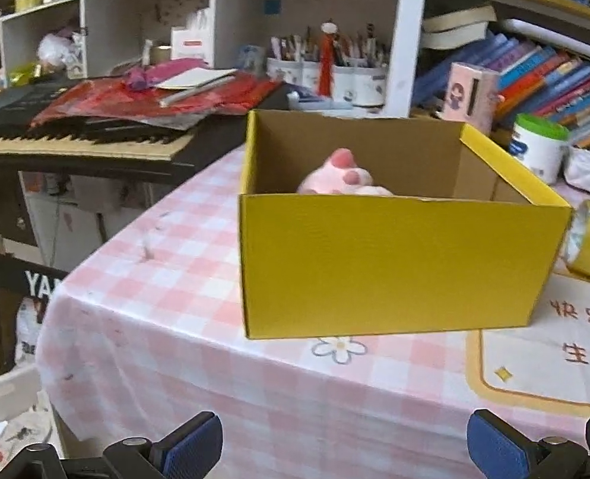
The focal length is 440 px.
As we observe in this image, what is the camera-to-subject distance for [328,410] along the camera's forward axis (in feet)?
1.03

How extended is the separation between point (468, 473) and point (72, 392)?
0.42 m

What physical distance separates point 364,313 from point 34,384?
3.642 ft

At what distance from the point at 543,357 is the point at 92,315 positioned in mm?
395

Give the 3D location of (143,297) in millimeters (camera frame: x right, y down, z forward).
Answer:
(-134, 47, 372)

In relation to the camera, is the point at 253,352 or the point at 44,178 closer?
the point at 253,352

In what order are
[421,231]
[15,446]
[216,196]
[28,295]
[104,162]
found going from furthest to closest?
[28,295] → [15,446] → [104,162] → [216,196] → [421,231]

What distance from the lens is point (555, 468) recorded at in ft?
0.23

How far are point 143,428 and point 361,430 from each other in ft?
0.86

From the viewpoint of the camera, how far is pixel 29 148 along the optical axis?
736 mm

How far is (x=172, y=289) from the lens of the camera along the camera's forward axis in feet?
1.25

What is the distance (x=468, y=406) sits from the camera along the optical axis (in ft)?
0.90

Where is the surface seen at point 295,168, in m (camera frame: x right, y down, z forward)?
(-0.001, -0.079, 0.485)

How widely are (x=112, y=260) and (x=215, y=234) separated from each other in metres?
0.11

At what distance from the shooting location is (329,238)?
287 mm

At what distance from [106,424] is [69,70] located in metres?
1.05

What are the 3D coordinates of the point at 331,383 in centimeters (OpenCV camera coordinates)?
(2.5, 10.2, 30.2)

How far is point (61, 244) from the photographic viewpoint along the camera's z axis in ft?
4.42

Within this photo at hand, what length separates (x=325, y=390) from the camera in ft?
1.01

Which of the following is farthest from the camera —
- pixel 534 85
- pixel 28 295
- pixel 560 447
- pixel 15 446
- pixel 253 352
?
pixel 28 295

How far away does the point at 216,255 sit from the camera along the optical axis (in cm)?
42.9

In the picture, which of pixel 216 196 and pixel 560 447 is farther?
pixel 216 196

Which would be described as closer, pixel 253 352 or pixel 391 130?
pixel 253 352
